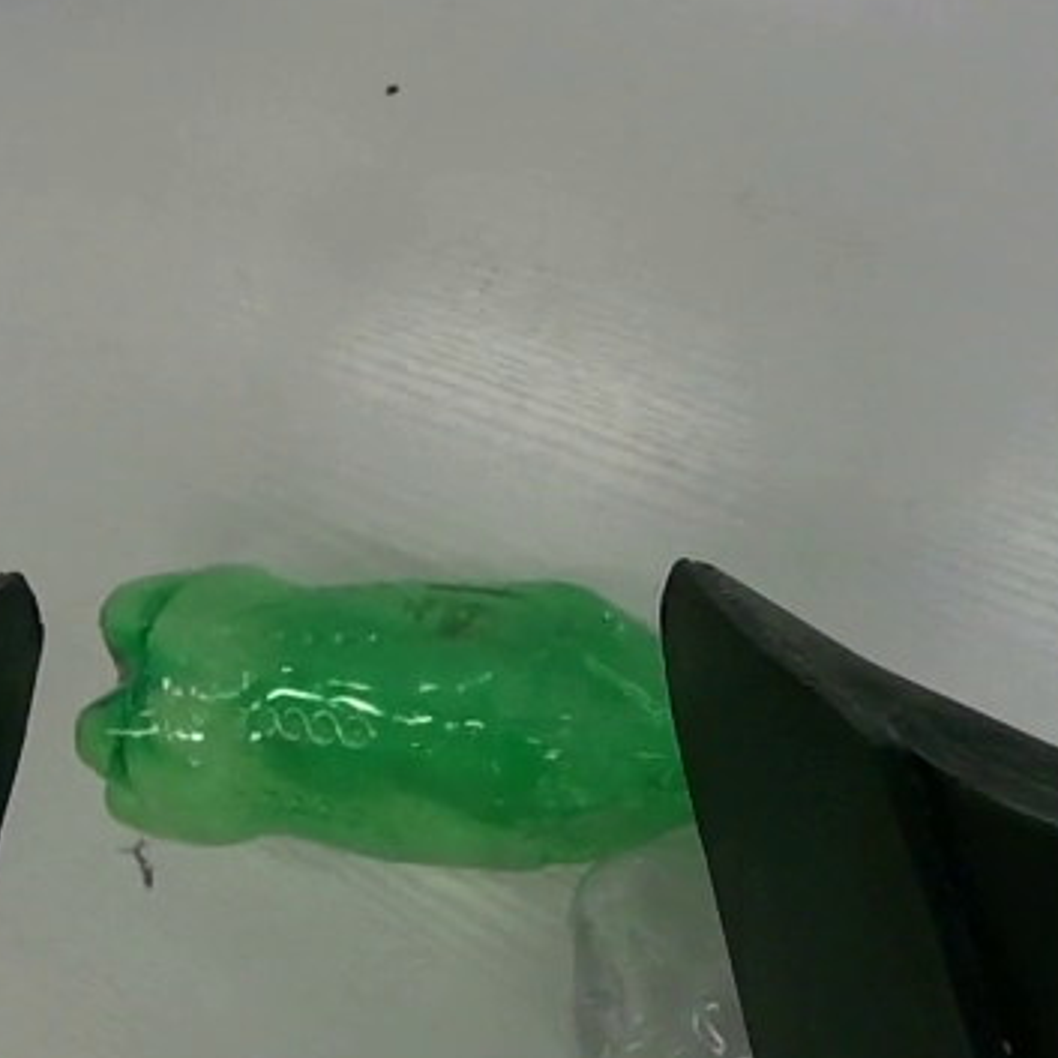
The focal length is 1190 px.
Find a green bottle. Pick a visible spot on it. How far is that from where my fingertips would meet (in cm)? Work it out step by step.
Where the fingertips would meet: at (347, 593), depth ≈ 14.9 cm
Green bottle: at (439, 723), depth ≈ 23.8 cm
Ahead = object depth - fingertip depth = 23.8 - 14.9 = 8.9 cm
Right of the fingertips ≈ 1.5 cm
Down from the fingertips ≈ 3.8 cm
Straight-line distance = √(ahead² + right² + down²) = √(8.9² + 1.5² + 3.8²) = 9.8 cm
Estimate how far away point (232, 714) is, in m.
0.244
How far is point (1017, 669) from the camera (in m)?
0.244
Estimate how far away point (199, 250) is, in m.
0.331
